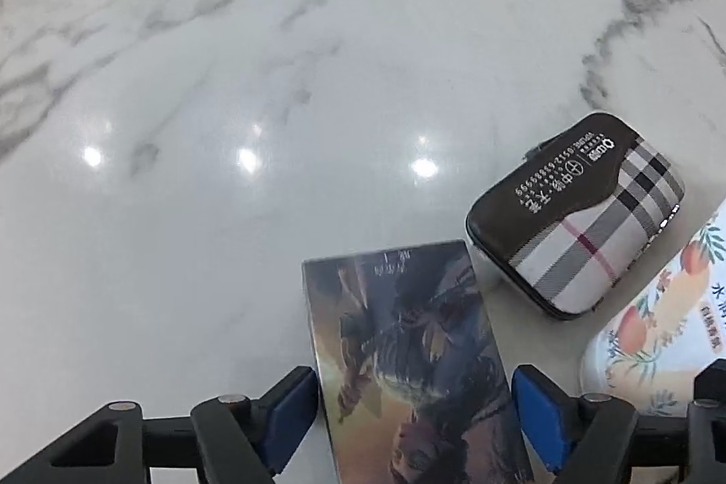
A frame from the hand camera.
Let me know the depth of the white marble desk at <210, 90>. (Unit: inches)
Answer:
approx. 8.9 inches
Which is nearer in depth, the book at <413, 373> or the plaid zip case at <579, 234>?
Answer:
the book
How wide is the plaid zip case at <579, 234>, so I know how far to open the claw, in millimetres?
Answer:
approx. 60 millimetres
